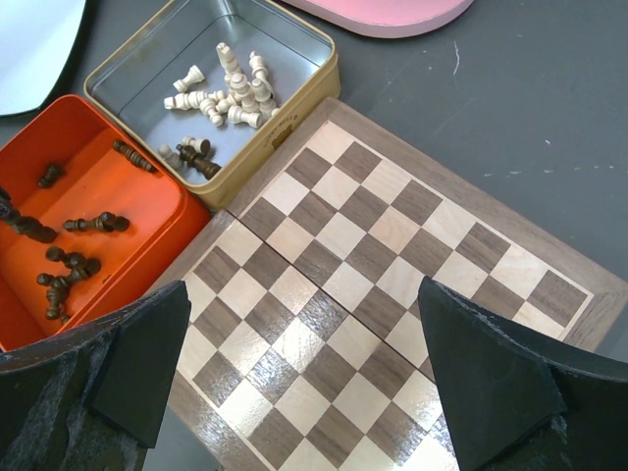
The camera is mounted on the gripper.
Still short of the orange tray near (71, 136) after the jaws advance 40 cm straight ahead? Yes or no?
No.

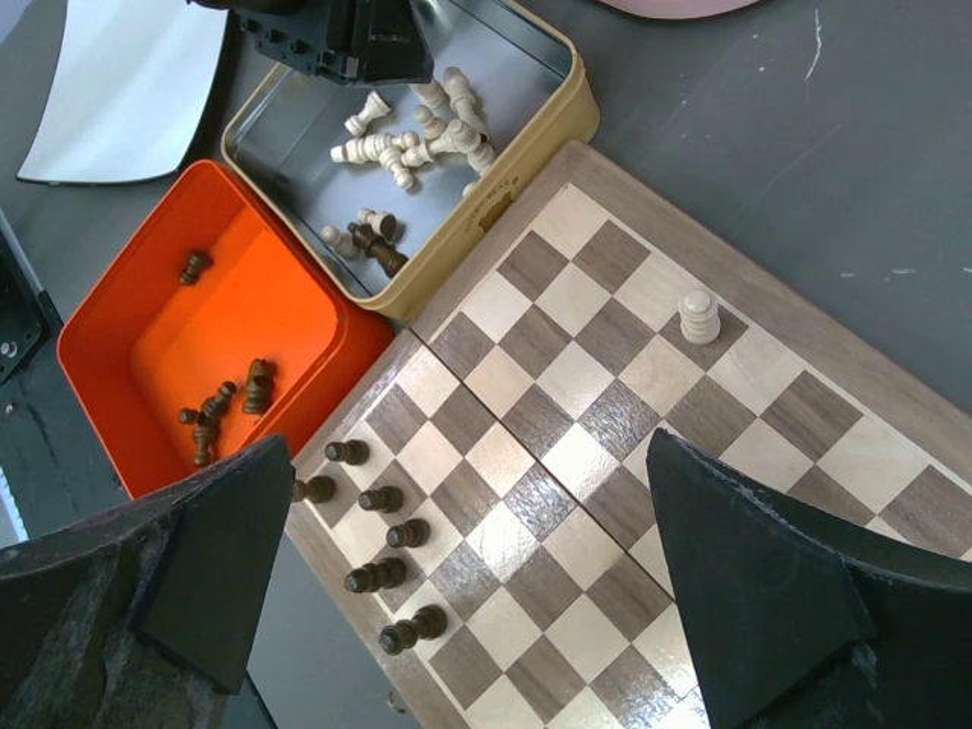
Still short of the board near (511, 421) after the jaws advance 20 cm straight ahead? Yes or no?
No.

